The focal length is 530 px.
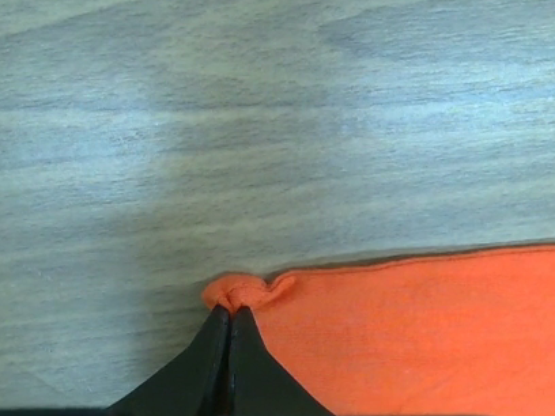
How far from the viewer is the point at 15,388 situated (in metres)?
0.147

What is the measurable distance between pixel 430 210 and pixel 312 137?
0.040m

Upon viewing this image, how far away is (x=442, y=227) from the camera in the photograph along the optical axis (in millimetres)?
154

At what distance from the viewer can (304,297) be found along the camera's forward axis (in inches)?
5.92

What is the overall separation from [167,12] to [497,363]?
137 mm

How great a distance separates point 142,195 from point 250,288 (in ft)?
0.130

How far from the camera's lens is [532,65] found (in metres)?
0.148

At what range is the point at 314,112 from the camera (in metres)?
0.143

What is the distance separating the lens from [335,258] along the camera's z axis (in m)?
0.152

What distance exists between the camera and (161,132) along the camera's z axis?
139 millimetres

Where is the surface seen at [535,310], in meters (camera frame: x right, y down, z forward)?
(0.077, 0.031, 0.160)

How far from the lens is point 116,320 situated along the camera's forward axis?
0.147 m

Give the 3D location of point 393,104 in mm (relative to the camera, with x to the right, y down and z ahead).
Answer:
(31, -27, 145)

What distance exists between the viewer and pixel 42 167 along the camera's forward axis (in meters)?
0.137

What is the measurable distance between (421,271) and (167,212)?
7.4 cm

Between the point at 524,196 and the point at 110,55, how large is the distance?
0.119 metres

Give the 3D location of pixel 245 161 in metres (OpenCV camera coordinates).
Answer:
(-0.009, -0.012, 0.143)
